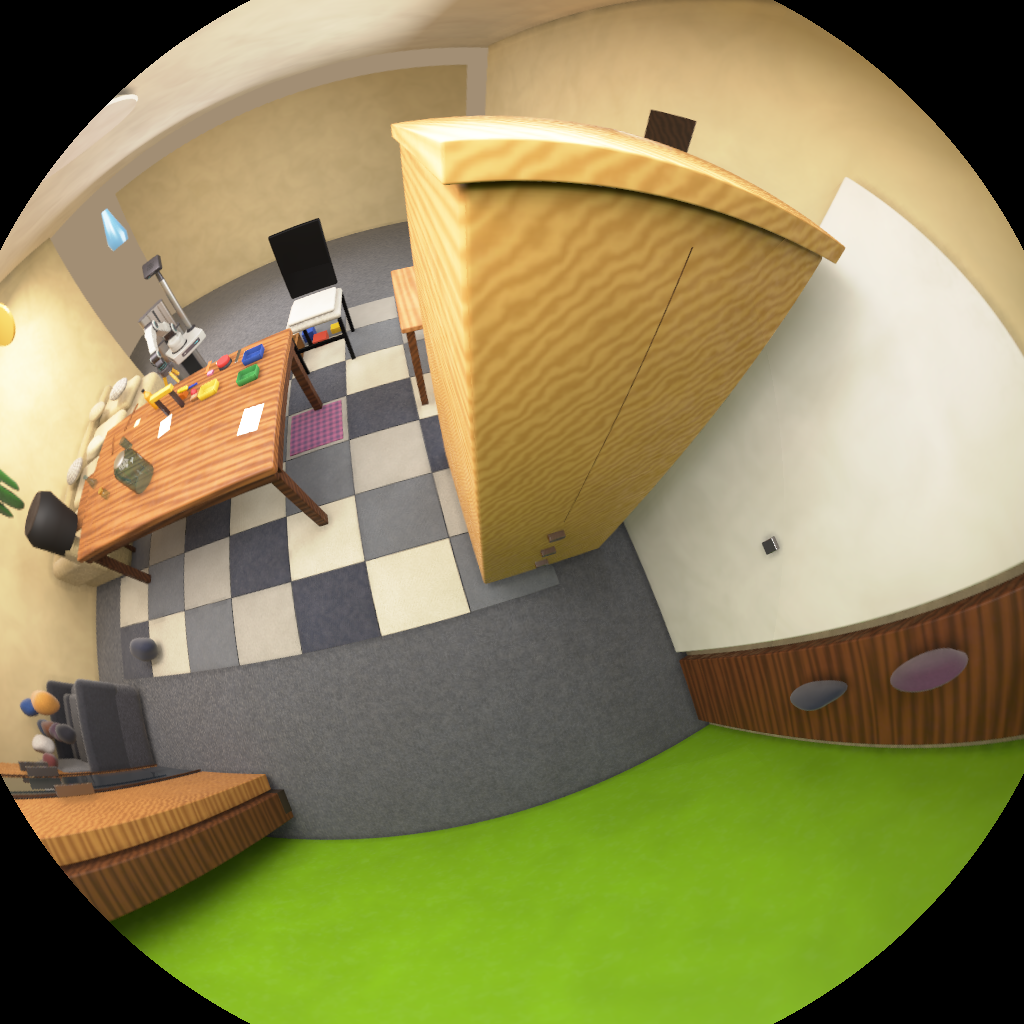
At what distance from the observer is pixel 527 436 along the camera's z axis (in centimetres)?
70.0

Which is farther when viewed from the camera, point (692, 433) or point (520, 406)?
point (692, 433)

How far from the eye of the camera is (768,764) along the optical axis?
893mm

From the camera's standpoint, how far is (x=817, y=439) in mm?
712

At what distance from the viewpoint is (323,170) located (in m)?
2.67

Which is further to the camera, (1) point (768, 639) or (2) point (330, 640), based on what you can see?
(2) point (330, 640)

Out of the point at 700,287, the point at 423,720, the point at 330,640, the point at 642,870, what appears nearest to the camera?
the point at 700,287

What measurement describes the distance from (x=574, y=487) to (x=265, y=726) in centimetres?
222.7

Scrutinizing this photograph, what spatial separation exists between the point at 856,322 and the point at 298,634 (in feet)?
8.99

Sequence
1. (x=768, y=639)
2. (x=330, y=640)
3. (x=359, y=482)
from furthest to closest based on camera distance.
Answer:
(x=359, y=482) → (x=330, y=640) → (x=768, y=639)

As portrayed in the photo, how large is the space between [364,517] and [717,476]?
1922 millimetres

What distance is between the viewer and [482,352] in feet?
1.50

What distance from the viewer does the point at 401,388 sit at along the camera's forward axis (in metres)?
2.45

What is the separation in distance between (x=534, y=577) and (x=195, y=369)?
3123 mm

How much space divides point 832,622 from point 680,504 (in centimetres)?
88.6

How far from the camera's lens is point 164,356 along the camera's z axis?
1476 mm

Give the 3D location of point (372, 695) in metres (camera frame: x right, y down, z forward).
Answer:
(-0.770, 1.013, 1.623)

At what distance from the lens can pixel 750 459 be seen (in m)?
1.01

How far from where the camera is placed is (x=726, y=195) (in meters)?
0.25

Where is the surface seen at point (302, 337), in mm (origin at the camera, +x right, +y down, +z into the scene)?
(-2092, -1742, 2716)

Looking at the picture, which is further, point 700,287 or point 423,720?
point 423,720

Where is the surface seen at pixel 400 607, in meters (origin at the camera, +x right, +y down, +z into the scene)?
(-0.625, 0.535, 1.824)

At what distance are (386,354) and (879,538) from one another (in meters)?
3.23
